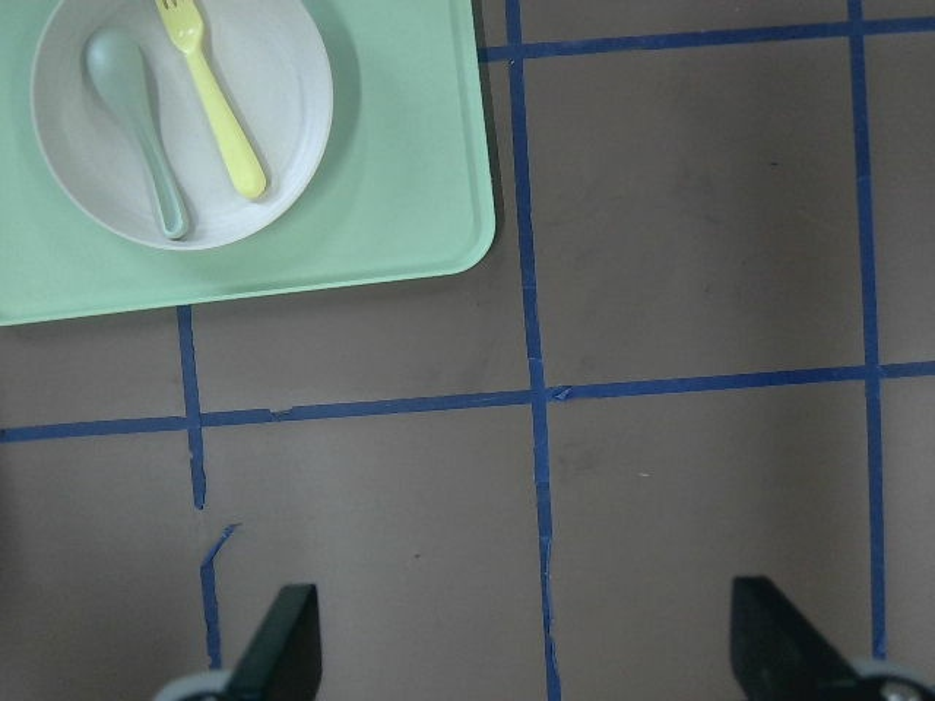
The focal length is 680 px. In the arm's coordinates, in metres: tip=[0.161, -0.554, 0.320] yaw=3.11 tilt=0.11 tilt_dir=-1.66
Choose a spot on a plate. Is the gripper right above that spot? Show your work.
Plate: pixel (265, 47)
Spot straight below the gripper: (489, 437)
Gap right in the image ≈ -0.148 m
Gap up in the image ≈ 0.271 m
Image right, in the arm's axes = (cos(yaw), sin(yaw)) = (cos(3.11), sin(3.11)) = (-1.000, 0.032)
Image up, in the arm's axes = (-sin(yaw), cos(yaw)) = (-0.032, -1.000)
Move = gap right × image right + gap up × image up = -0.148 × (-1.000, 0.032) + 0.271 × (-0.032, -1.000) = (0.139, -0.276) m
Goal = tip + move = (0.161, -0.554) + (0.139, -0.276) = (0.300, -0.830) m
Distance to move = √(0.139² + (-0.276)²) = 0.309 m
Lined up (within 0.02 m)? 0.309 ≥ 0.02, so no
